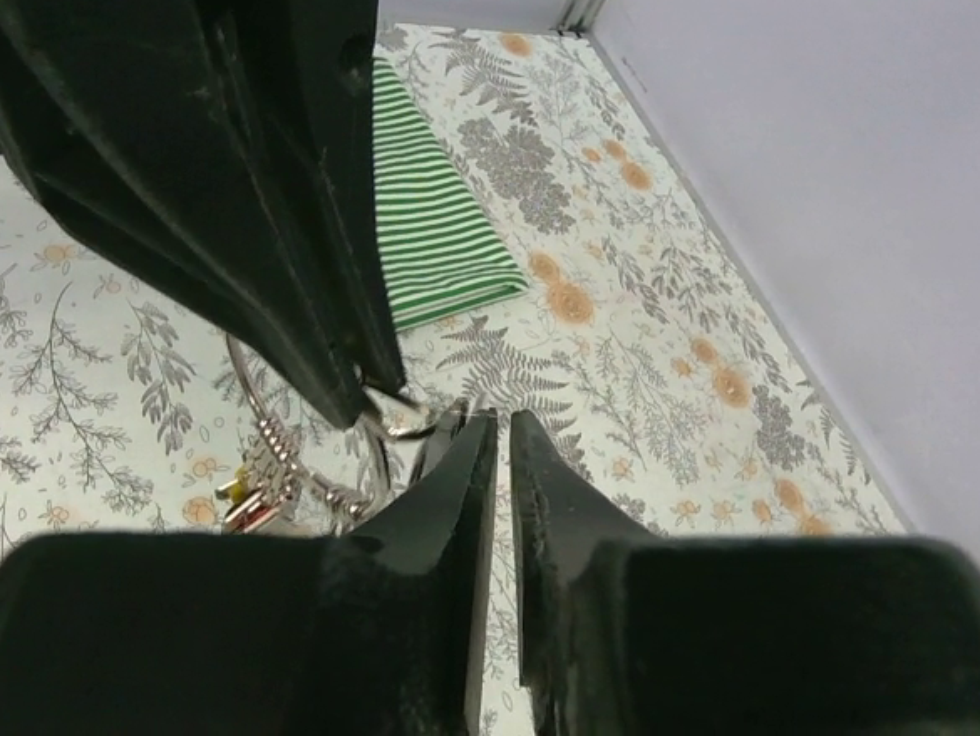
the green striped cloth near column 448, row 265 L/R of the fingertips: left
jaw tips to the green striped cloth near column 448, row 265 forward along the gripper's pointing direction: 0.31 m
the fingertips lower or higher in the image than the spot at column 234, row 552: higher
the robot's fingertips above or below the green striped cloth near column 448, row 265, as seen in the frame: below
